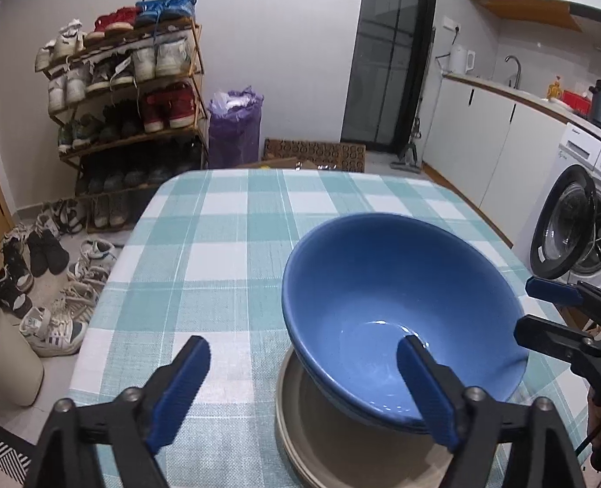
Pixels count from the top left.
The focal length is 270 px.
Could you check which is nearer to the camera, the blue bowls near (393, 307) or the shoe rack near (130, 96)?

The blue bowls.

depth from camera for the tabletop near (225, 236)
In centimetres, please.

About 37.1 cm.

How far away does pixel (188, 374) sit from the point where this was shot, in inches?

About 3.3 in.

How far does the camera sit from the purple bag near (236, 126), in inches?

About 32.8 in.

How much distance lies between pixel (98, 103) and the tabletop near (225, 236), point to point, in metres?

About 1.109 m.

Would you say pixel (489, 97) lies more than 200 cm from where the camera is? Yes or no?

No.

